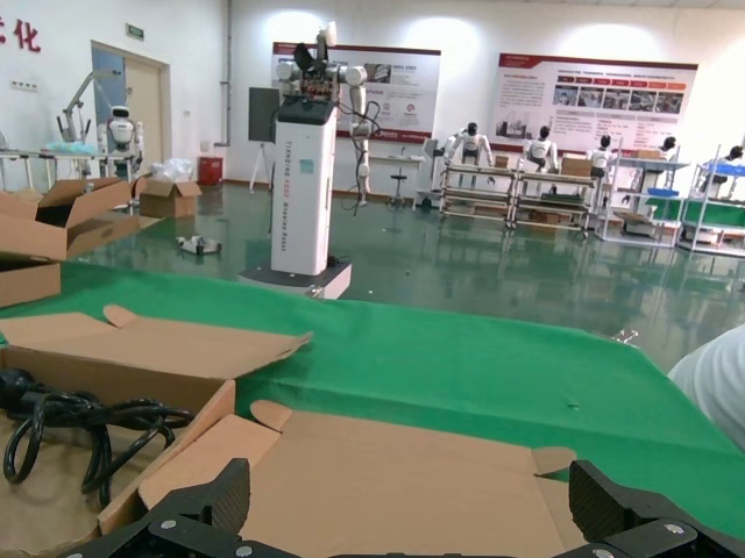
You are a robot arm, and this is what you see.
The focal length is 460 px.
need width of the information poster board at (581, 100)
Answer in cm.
117.5
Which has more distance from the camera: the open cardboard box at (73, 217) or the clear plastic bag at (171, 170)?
clear plastic bag
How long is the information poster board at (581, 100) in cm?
249.3
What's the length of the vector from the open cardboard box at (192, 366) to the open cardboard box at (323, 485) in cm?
20.0
